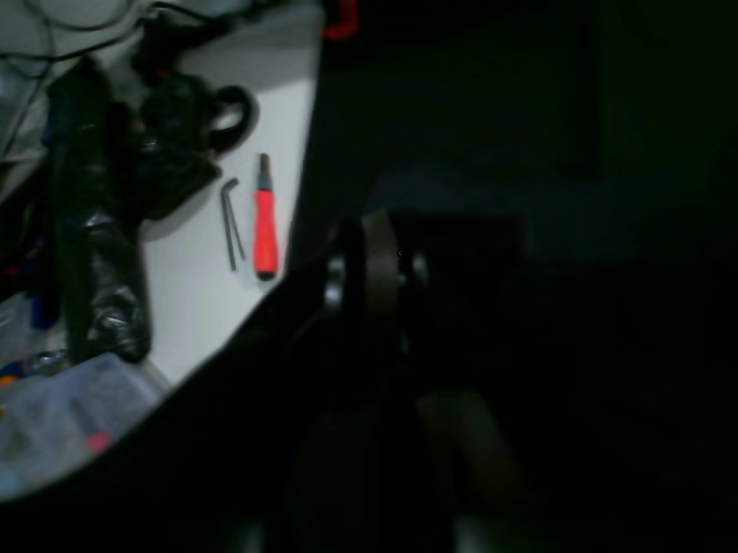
Query: Is the red screwdriver seen at (265, 230) less than 47 cm from the camera?
Result: yes
Query: Depth of the hex key seen at (229, 222) from the viewer?
Result: 38.6 cm
Query: Pick the nearer of the spot at pixel (151, 170) and the spot at pixel (410, 97).
Result: the spot at pixel (410, 97)
Query: Can you tell me which is farther away, the spot at pixel (669, 63) or the spot at pixel (494, 61)?
Result: the spot at pixel (494, 61)
Query: I'd like the distance from the camera to the spot at pixel (63, 295).
Result: 42.4 cm
